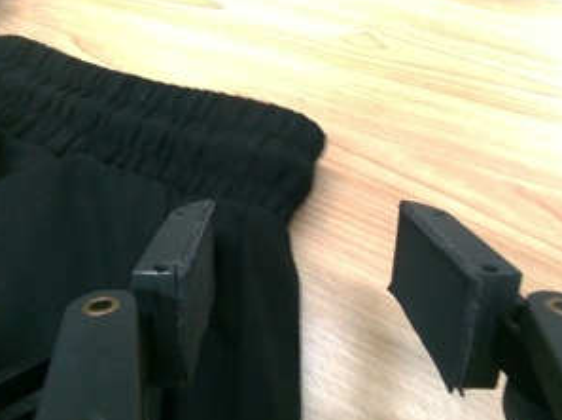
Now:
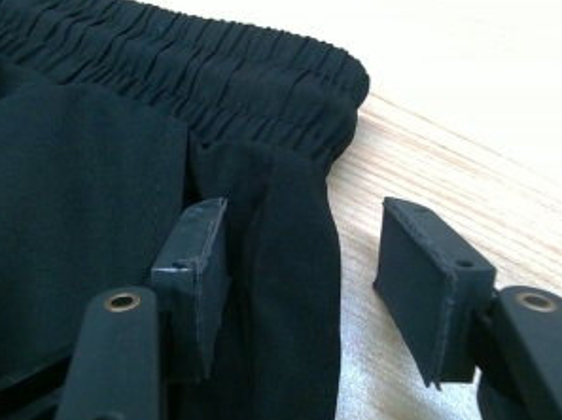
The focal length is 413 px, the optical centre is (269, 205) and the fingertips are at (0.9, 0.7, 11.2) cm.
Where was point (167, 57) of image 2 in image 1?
[149, 124]
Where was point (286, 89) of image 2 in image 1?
[252, 150]
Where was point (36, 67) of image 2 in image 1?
[34, 138]
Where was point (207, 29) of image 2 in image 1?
[183, 97]
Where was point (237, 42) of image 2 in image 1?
[209, 109]
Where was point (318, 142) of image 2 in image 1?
[281, 196]
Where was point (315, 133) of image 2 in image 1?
[278, 188]
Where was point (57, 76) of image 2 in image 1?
[53, 147]
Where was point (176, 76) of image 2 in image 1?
[157, 142]
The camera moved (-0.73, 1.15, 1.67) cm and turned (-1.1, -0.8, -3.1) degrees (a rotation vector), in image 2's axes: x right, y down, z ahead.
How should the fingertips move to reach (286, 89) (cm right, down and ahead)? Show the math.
Match in image 1: (252, 150)
Lens distortion: small
With the camera's turn undone = (252, 150) rotated by (1.1, 0.8, 3.1) degrees = (261, 141)
Parallax in y = 141 - 89 = 52 px
Pixels from centre = 141 - 205 = -64 px
Depth = (focal length · move down - pixels from centre · move ahead) / parallax = (413 · 1.15 - (-64) · 1.67) / 52 = (474.95 - (-106.88)) / 52 = 581.83 / 52 = 11.2 cm
Right of the camera = (x - centre x) · depth / focal length = (286 - 269) · 11.2 / 413 = 0.5 cm
Down from the camera = (y - centre y) · depth / focal length = (89 - 205) · 11.2 / 413 = -3.1 cm
Offset = (right, down, depth) - fingertips = (0.5, -3.1, 11.2) - (0.9, 0.7, 11.2) = (-0.4, -3.8, 0.0) cm
Between the fingers? no
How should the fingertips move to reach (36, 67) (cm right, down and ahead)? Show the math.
Match in image 1: (34, 138)
Lens distortion: small
With the camera's turn undone = (34, 138) rotated by (1.1, 0.8, 3.1) degrees = (45, 118)
Parallax in y = 118 - 67 = 51 px
Pixels from centre = 118 - 205 = -87 px
Depth = (focal length · move down - pixels from centre · move ahead) / parallax = (413 · 1.15 - (-87) · 1.67) / 51 = (474.95 - (-145.29)) / 51 = 620.24 / 51 = 12.2 cm
Right of the camera = (x - centre x) · depth / focal length = (36 - 269) · 12.2 / 413 = -6.9 cm
Down from the camera = (y - centre y) · depth / focal length = (67 - 205) · 12.2 / 413 = -4.1 cm
Offset = (right, down, depth) - fingertips = (-6.9, -4.1, 12.2) - (0.9, 0.7, 11.2) = (-7.8, -4.8, 1.0) cm
Between the fingers? no
